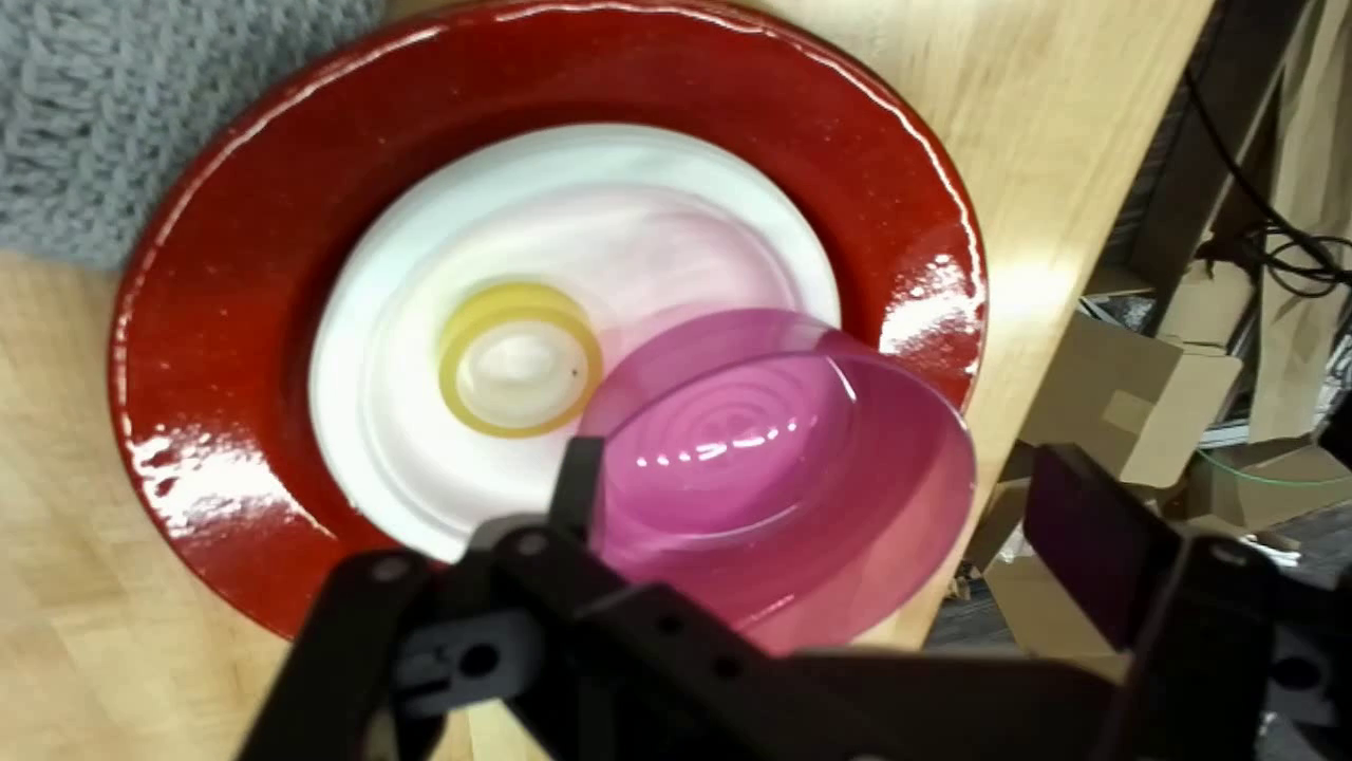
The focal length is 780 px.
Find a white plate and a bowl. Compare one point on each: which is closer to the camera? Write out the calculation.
White plate: pixel (623, 158), depth ≈ 18.9 cm
Bowl: pixel (776, 486), depth ≈ 26.3 cm
Depths: 18.9 < 26.3
Closer: white plate
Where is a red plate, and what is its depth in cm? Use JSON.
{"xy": [237, 286], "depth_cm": 19.3}
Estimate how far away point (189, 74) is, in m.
0.169
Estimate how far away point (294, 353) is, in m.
0.214
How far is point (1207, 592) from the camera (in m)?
0.102
